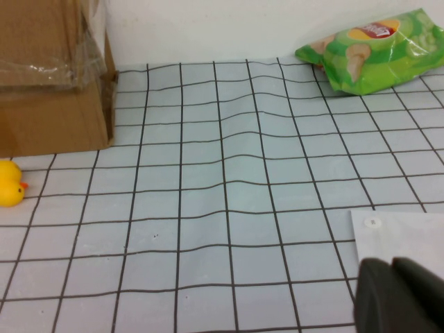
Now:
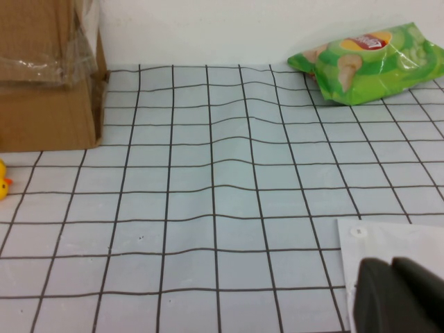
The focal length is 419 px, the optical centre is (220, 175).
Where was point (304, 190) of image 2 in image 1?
[317, 182]
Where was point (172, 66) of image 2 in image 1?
[179, 64]
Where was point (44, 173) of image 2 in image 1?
[59, 176]
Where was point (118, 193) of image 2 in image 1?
[131, 193]
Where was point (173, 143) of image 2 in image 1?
[184, 141]
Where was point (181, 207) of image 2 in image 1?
[194, 204]
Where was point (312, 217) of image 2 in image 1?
[325, 209]
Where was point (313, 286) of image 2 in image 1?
[328, 278]
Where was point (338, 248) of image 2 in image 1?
[353, 240]
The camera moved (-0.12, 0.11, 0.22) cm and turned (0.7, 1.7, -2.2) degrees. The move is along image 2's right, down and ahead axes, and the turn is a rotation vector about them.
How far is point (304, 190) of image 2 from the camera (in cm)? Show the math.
Match in image 1: (317, 182)
Lens distortion: small
Without the rotation = (317, 182) rotated by (-0.7, -1.7, 2.2) degrees = (304, 191)
Disparity in y = 191 − 190 = 1 px, too small to triangulate
Depth by eye ≈ 47.6 cm
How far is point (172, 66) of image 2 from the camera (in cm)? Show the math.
Match in image 1: (179, 64)
Lens distortion: small
Without the rotation = (179, 64) rotated by (-0.7, -1.7, 2.2) degrees = (171, 67)
Disparity in x = 171 − 172 = -1 px, too small to triangulate
Depth by eye ≈ 65.8 cm
